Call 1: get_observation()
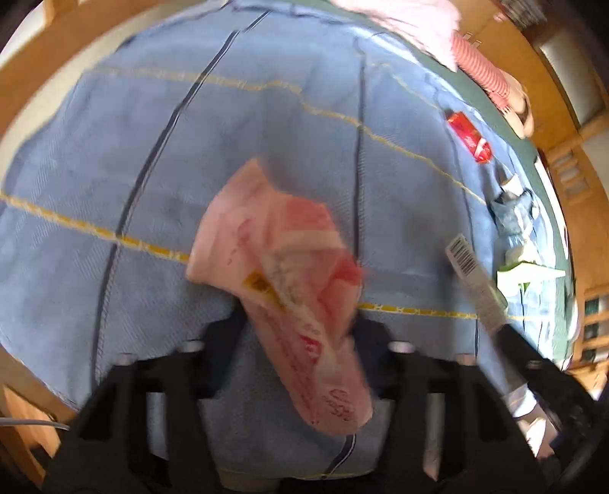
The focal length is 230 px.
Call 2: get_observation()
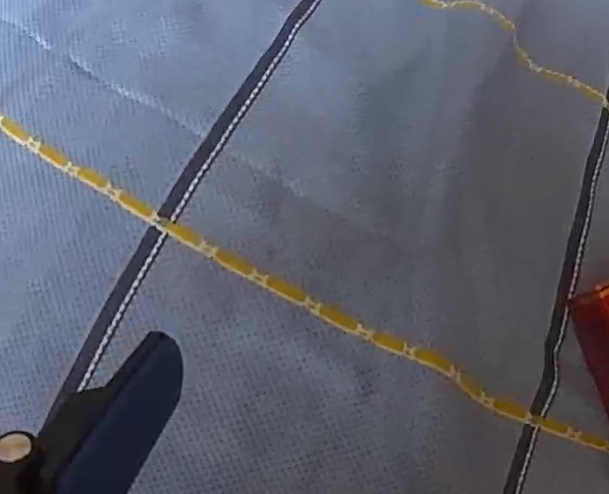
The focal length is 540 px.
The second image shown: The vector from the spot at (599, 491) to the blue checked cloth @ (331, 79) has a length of twenty centimetres.
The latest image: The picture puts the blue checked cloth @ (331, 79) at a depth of twenty-two centimetres.
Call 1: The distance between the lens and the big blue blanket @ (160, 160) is thirteen centimetres.
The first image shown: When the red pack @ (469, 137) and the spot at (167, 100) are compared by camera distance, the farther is the red pack @ (469, 137).
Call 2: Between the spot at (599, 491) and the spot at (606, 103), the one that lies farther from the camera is the spot at (606, 103).
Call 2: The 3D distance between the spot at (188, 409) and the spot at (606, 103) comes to twenty-four centimetres.
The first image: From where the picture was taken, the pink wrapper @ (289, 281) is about nine centimetres away.
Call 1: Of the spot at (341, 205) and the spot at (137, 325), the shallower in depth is the spot at (137, 325).
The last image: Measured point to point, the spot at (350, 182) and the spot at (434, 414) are nine centimetres apart.
